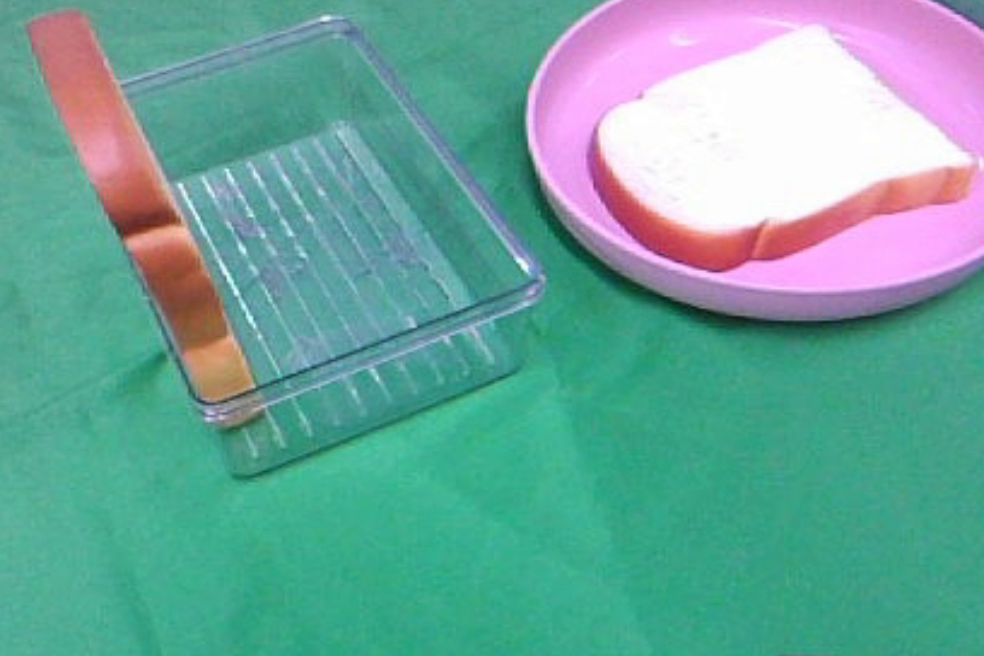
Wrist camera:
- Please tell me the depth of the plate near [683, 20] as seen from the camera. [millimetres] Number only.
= 561
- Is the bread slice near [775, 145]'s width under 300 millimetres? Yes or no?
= yes
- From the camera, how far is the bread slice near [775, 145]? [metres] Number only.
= 0.492
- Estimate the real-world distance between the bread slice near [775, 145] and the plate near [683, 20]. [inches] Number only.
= 4.1
